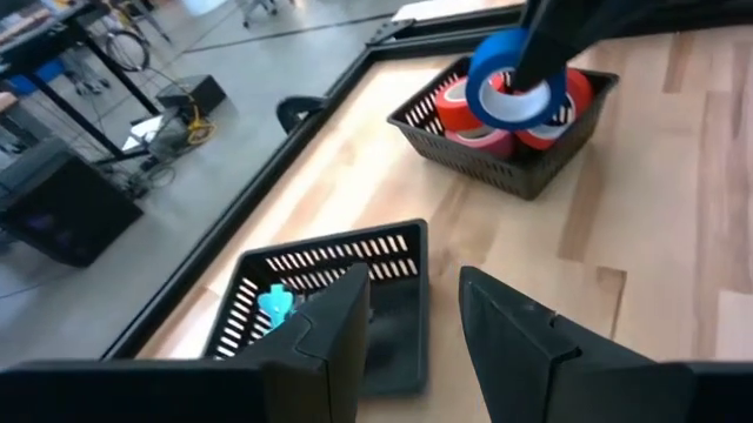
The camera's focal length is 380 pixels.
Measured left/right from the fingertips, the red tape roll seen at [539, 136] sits 4.5 inches to the right.
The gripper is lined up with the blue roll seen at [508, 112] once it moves 3.0 inches to the right and 1.3 inches up.
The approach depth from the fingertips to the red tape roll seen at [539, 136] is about 8.0 inches.
